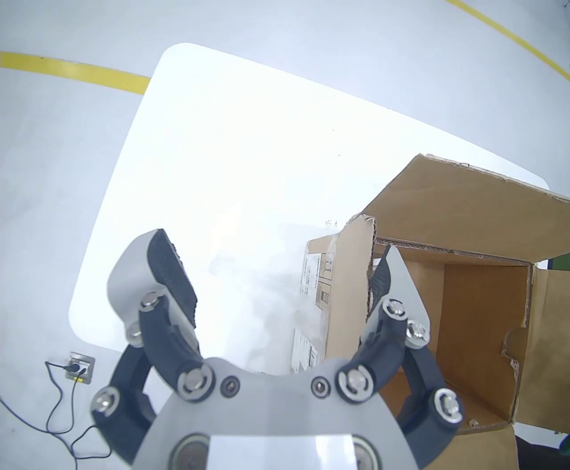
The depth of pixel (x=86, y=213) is 364 mm.
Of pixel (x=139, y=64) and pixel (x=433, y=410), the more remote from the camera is pixel (x=139, y=64).
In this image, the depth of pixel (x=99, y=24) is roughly 392 mm.
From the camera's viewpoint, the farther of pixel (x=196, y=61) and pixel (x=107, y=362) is pixel (x=196, y=61).
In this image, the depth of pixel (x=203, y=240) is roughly 378 mm.
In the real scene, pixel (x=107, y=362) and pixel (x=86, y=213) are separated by 263 mm, point to point.
